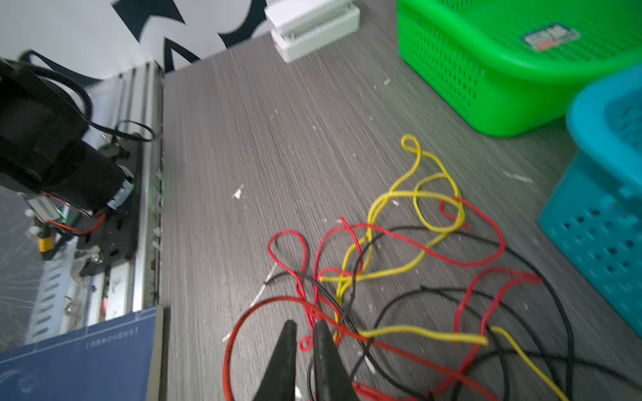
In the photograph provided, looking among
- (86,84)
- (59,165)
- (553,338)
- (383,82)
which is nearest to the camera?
(553,338)

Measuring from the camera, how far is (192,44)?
17.97 inches

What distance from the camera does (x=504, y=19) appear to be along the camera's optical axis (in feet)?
0.995

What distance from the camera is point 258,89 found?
13.79 inches

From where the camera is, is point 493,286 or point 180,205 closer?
point 493,286

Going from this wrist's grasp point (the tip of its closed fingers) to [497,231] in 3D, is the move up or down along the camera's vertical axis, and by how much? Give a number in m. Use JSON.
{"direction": "up", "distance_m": 0.028}

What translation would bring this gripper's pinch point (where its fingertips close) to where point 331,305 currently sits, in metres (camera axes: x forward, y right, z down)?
(0.093, 0.018, 0.030)

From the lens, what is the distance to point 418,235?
0.205 m

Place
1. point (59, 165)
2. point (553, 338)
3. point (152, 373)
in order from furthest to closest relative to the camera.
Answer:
1. point (59, 165)
2. point (152, 373)
3. point (553, 338)

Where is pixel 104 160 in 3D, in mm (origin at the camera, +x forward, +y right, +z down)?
(262, -239, -46)

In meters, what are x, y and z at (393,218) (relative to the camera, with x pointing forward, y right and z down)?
(0.216, 0.081, 0.015)

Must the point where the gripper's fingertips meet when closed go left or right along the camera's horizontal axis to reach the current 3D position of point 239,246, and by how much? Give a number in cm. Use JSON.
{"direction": "left", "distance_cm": 7.4}

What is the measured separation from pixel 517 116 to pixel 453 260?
0.425 feet

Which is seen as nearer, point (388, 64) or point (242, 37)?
point (388, 64)

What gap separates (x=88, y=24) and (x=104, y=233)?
1.235 ft

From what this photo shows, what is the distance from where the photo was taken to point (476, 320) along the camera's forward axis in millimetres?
168

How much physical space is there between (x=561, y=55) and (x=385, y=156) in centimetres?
23.4

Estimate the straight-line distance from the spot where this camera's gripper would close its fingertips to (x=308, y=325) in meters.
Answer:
0.105

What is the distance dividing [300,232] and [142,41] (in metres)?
0.485

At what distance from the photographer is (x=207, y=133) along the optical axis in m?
0.328

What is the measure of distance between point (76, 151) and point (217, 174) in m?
0.139

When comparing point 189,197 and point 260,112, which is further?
point 260,112

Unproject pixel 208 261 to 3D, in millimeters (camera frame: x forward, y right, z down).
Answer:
(235, -105, 58)

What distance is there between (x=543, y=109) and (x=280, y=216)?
0.819 feet

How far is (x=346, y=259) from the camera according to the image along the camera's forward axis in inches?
8.10

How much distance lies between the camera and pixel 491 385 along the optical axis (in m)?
0.151

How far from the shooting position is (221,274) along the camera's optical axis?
0.226 metres
